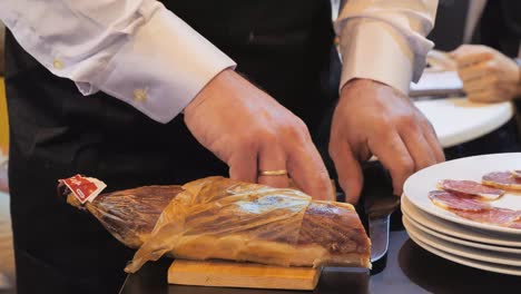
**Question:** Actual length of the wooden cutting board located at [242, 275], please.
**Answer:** about 13.5cm

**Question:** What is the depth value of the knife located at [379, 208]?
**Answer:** about 113.0cm

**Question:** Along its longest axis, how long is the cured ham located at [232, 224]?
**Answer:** about 28.0cm

